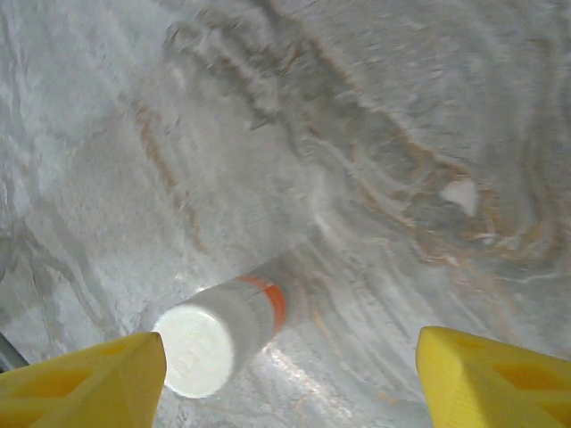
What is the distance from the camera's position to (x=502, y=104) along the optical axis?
19.3 centimetres

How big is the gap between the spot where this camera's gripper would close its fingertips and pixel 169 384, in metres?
0.09

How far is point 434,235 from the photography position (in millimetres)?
201

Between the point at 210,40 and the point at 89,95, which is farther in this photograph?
the point at 89,95

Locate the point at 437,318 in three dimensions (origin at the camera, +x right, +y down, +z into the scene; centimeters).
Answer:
(8.7, 6.0, 19.9)

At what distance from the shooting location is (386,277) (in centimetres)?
20.7

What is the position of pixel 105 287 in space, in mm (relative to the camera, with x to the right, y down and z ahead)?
(-134, 54, 256)

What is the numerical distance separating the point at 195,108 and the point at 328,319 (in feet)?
0.55

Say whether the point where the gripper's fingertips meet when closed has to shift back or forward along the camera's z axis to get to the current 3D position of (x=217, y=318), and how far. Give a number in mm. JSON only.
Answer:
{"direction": "forward", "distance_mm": 53}

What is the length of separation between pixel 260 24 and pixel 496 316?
0.753 feet

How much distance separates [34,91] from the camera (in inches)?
10.89

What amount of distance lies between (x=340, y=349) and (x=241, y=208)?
0.11 m

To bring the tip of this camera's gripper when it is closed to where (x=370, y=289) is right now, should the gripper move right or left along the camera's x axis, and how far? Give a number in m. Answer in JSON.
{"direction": "right", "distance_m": 0.049}

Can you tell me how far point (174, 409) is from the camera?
0.786 feet

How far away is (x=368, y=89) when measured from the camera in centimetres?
21.2

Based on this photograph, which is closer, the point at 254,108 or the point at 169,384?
the point at 169,384

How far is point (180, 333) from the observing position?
14.8cm

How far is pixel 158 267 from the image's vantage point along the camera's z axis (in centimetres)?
24.5

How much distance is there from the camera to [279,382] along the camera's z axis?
0.726 feet

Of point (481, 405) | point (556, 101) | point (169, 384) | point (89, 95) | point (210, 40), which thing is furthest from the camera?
point (89, 95)

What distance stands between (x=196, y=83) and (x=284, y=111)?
67 mm

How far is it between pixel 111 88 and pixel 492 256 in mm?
280

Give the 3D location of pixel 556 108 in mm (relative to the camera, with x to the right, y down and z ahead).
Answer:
(146, -57, 187)

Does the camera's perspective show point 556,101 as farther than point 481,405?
Yes

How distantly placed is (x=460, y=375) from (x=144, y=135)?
0.24 meters

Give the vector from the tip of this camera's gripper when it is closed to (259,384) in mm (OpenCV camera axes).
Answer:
(-19, 75, 131)

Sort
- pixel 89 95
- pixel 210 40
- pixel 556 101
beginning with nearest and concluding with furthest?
pixel 556 101, pixel 210 40, pixel 89 95
